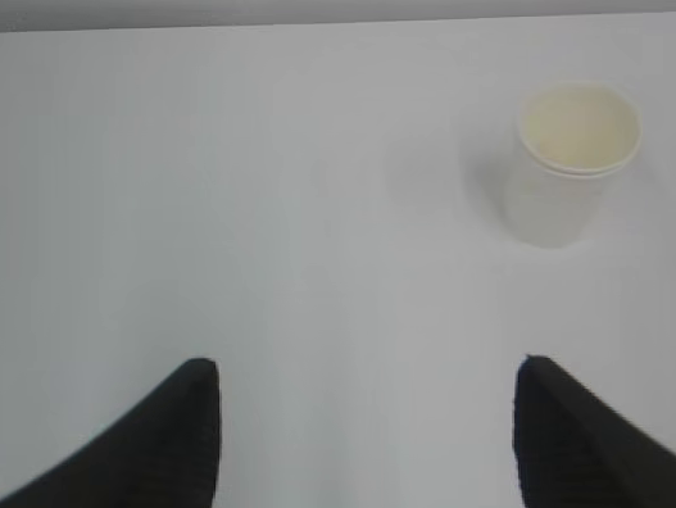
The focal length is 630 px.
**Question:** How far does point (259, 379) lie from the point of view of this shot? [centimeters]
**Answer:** 36.2 centimeters or so.

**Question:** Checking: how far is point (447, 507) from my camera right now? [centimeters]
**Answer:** 32.1 centimeters or so.

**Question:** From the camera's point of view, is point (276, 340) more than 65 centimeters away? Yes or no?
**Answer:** No.

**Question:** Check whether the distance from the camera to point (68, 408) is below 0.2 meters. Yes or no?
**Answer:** No.

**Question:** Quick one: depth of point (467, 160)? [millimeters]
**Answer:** Close to 456 millimeters.

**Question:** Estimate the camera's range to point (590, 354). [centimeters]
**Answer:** I'd say 36.7 centimeters.

